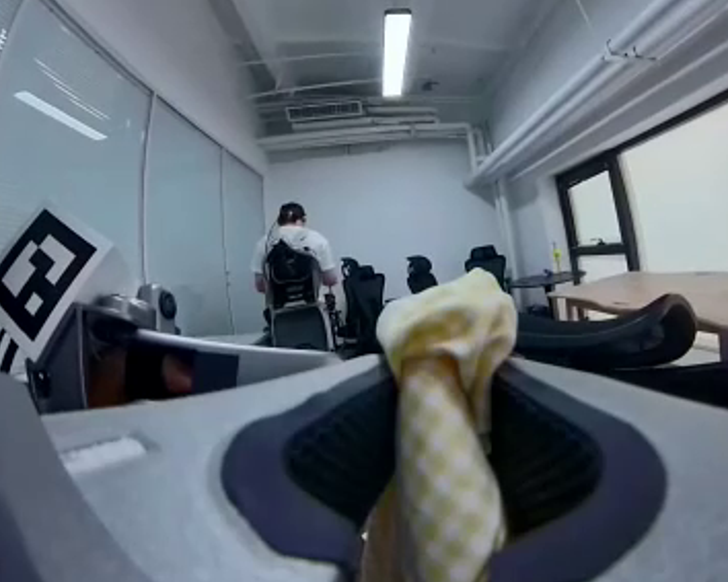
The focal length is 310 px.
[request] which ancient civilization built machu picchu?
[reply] the inca built machu picchu in the 15th century.
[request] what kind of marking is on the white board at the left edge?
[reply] a black and white square marker
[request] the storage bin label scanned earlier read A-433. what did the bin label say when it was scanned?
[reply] A-433
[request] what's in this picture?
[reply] an office-like room with a checked cloth up close in front of the camera, several dark chairs and a person standing with their back turned.
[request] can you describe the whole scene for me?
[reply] it's a room with white walls, exposed pipes along the ceiling and glass panels on the left. a person in a white top stands near the back by some black office chairs, and there's a wooden table by the window on the right. up close, a piece of pale cloth sits in front of the camera.
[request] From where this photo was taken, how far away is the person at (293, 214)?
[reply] 2.15 metres
